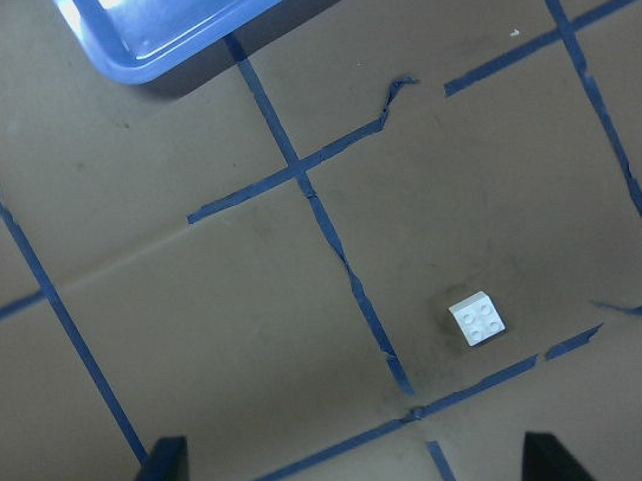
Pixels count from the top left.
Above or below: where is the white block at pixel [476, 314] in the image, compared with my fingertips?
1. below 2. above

2. above

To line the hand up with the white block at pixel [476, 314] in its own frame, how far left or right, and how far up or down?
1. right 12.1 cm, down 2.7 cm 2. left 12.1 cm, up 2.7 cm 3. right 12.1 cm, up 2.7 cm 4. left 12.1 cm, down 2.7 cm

1. right 12.1 cm, down 2.7 cm

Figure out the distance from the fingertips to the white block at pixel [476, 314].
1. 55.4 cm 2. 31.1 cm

2. 31.1 cm

